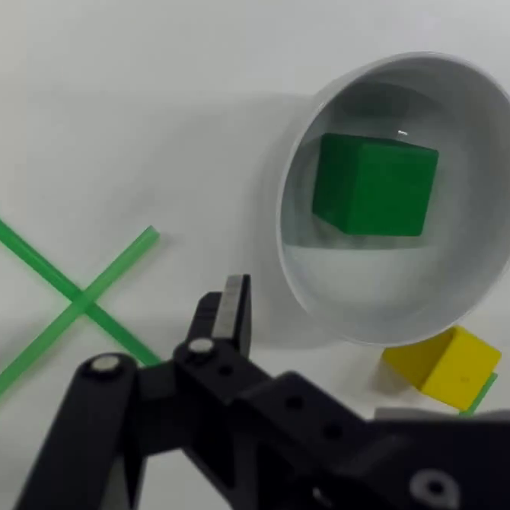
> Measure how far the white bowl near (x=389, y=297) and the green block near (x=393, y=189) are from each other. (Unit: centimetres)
9.0 cm
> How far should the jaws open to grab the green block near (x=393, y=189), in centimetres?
6.9 cm
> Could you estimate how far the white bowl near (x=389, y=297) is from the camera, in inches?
13.7 in
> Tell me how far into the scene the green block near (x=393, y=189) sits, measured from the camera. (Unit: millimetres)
288 mm
